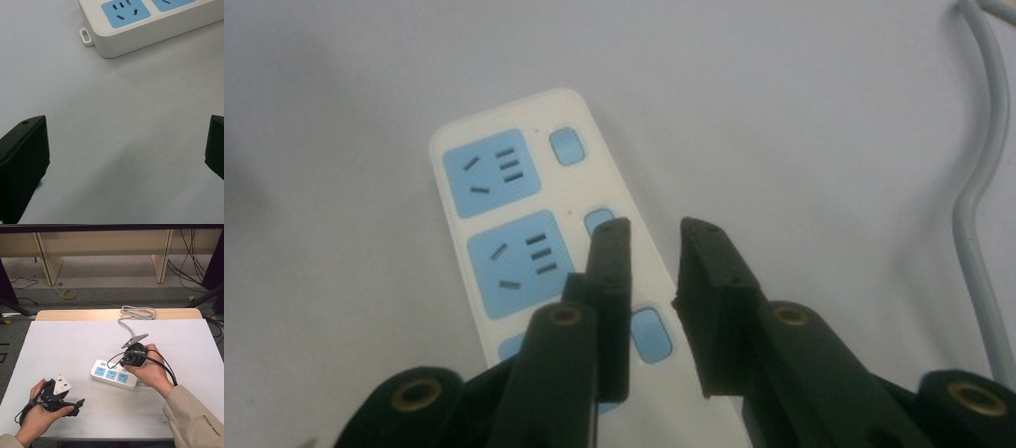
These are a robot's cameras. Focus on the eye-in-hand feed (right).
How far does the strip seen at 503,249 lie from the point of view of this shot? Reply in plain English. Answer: It's roughly 153 mm from the lens.
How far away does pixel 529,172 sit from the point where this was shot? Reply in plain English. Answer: Looks like 166 mm.
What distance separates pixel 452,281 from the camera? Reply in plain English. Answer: 178 mm.
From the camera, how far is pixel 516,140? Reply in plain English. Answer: 172 mm.
